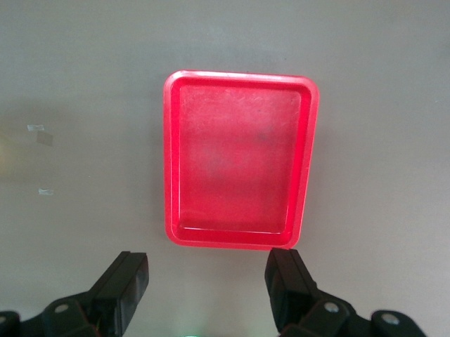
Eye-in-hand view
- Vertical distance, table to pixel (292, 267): 35 centimetres.
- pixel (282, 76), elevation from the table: 2 centimetres.
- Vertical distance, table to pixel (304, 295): 38 centimetres.
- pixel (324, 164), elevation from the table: 0 centimetres.
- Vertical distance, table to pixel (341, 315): 41 centimetres.
